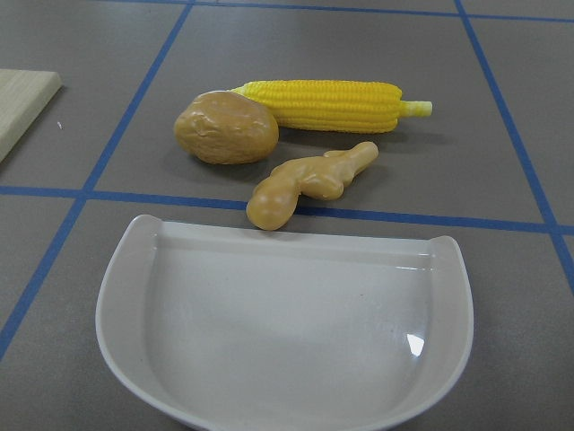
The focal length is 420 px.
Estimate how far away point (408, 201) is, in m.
0.361
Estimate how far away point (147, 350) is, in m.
0.272
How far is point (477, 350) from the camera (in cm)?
27.5
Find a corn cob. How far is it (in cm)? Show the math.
Location: (355, 107)
Edges: (330, 130), (332, 80)
Span in pixels = sqrt((332 - 330)**2 + (130 - 80)**2) = 50 px
Physical span ~ 4.6 cm
Depth = focal length * physical span / span in pixels = 420 * 4.6 / 50 = 38.6 cm
